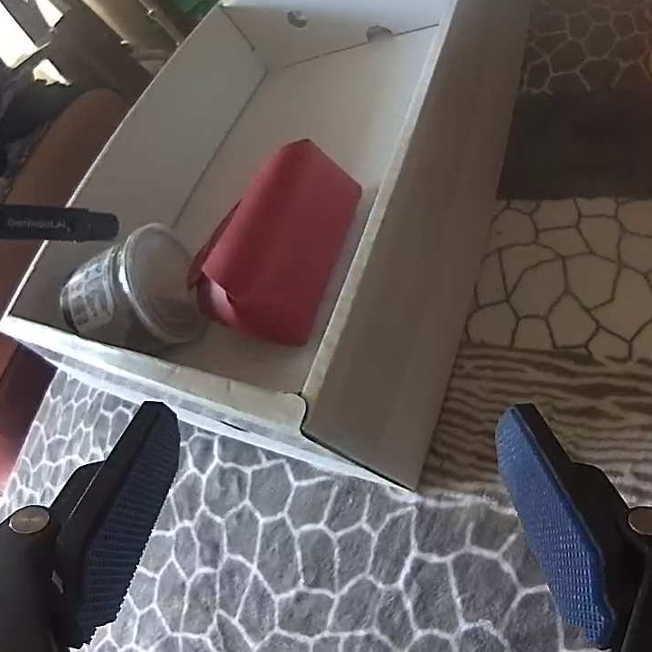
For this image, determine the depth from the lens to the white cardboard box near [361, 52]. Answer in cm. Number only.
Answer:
51.4
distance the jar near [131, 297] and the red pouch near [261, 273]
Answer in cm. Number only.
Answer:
9.9
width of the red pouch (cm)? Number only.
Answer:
7.3
